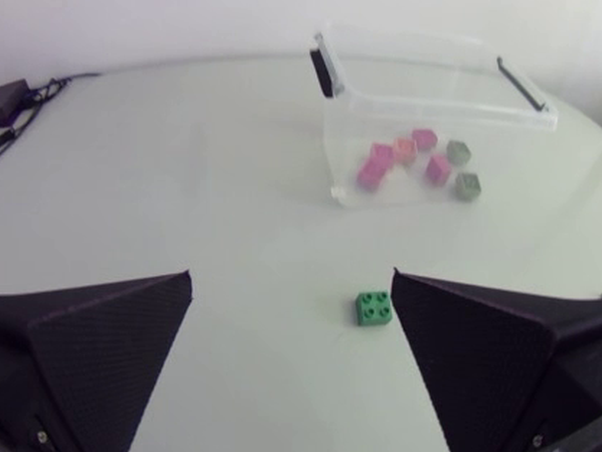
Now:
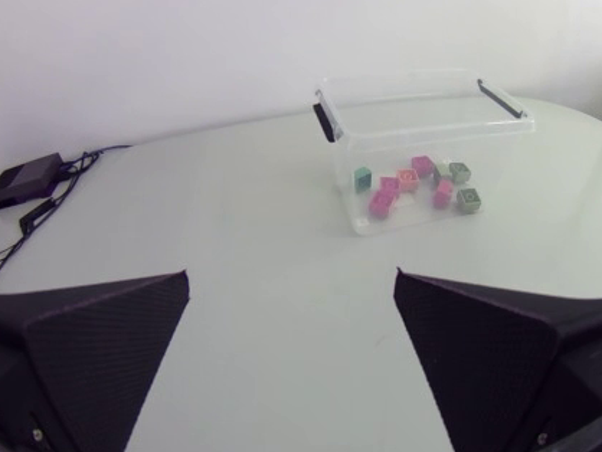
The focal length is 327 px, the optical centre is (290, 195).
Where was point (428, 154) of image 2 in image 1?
[433, 129]
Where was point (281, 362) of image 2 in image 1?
[236, 346]
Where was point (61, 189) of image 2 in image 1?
[22, 118]
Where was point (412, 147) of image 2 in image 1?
[422, 120]
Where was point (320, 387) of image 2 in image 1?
[277, 381]
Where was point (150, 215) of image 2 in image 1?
[111, 154]
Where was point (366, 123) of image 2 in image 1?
[366, 79]
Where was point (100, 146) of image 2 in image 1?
[69, 73]
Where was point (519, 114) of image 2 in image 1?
[540, 107]
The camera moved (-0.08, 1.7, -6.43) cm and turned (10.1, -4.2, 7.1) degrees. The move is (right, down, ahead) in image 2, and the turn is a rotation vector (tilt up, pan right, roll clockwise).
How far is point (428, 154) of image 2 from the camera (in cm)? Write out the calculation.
Same point in image 1: (433, 129)
Lens distortion: too large to triangulate
Depth by eye ≈ 35.9 cm
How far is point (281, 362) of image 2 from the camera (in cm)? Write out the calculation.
Same point in image 1: (236, 346)
Lens distortion: too large to triangulate
Depth by eye ≈ 33.2 cm
